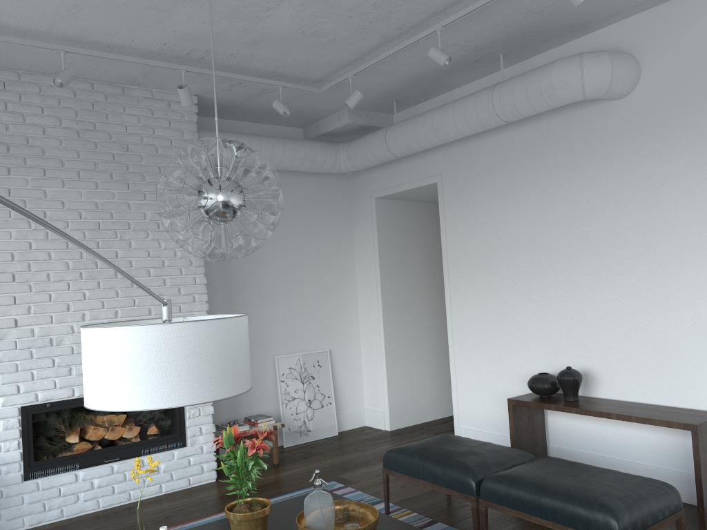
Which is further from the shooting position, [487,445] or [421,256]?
[421,256]

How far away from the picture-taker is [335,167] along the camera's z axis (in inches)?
242

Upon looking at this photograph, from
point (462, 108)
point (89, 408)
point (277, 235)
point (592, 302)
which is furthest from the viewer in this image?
point (277, 235)

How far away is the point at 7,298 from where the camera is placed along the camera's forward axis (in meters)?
4.23

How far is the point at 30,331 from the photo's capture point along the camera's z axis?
14.1 ft

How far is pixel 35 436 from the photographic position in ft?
14.1

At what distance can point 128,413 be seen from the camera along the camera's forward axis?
15.3 feet

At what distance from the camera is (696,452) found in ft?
11.4

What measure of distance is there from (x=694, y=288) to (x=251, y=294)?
380cm

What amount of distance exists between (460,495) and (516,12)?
3.01 meters

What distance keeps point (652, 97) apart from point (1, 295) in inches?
181

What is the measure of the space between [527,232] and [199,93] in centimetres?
294

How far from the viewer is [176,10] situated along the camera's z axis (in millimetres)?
3620

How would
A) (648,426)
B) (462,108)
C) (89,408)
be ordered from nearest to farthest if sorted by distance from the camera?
(89,408) → (648,426) → (462,108)

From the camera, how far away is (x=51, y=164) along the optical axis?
4454 millimetres

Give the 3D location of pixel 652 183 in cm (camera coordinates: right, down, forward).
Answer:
(198, -54, 405)

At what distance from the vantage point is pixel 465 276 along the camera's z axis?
5.44 m

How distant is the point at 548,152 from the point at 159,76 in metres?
3.04

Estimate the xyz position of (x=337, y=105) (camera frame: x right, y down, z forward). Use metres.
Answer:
(-0.15, -1.49, 5.74)

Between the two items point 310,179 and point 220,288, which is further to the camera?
point 310,179

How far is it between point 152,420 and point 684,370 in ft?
12.5

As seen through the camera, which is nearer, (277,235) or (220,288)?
(220,288)

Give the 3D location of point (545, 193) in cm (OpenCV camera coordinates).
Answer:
(148, -55, 473)
